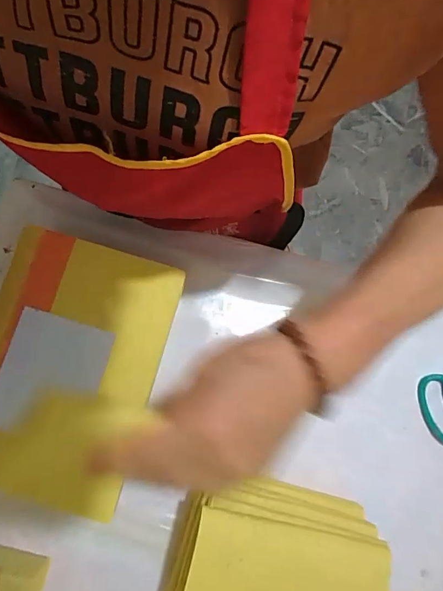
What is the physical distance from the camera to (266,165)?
23.9cm

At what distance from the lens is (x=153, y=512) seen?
427 mm

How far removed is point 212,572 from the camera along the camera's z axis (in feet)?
1.08

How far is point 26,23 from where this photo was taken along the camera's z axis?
0.590 feet

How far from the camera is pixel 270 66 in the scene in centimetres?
17.7

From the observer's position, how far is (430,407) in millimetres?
456

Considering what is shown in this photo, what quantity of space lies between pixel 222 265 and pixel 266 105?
274 millimetres

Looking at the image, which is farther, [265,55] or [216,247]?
[216,247]

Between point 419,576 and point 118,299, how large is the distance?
40.2 cm

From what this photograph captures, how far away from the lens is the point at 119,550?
0.43 m

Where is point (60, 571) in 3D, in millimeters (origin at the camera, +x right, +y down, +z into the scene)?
(-159, 267, 417)

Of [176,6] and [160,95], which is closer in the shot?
[176,6]

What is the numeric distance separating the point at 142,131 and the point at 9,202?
11.89 inches

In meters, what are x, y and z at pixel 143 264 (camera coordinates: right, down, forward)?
(-0.075, -0.032, 0.387)

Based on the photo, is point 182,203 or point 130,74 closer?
point 130,74

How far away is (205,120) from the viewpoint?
207 millimetres

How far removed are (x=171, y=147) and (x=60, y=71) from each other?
0.07 meters

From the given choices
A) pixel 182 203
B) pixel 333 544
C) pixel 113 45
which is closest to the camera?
pixel 113 45

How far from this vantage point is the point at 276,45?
169 millimetres

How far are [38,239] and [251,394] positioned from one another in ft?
0.88

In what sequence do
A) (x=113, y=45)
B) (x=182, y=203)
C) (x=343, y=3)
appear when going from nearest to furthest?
(x=343, y=3), (x=113, y=45), (x=182, y=203)

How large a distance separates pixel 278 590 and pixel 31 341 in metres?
0.29

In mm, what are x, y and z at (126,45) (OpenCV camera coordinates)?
(-45, -118, 183)
